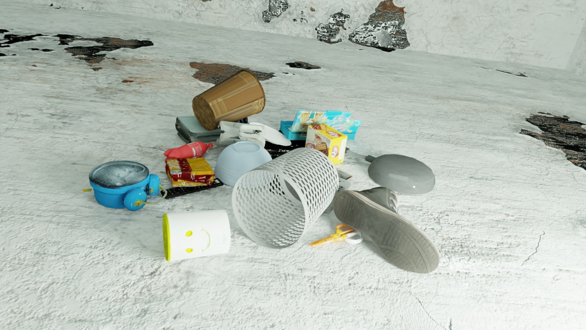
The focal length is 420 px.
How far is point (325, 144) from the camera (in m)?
1.135
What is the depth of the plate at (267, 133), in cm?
122.6
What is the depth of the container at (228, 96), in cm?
117.0
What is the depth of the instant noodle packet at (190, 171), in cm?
96.8
